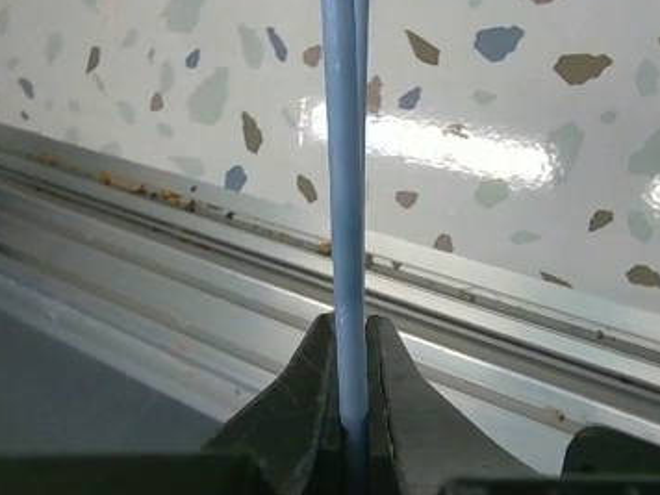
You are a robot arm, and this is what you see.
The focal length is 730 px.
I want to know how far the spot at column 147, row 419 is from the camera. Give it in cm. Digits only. 43.7
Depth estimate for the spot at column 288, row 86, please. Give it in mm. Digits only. 321
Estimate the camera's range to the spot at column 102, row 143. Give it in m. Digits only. 0.404
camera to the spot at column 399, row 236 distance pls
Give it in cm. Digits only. 30.6
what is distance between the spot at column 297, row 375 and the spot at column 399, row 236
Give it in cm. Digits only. 20.0
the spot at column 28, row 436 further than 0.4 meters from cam Yes
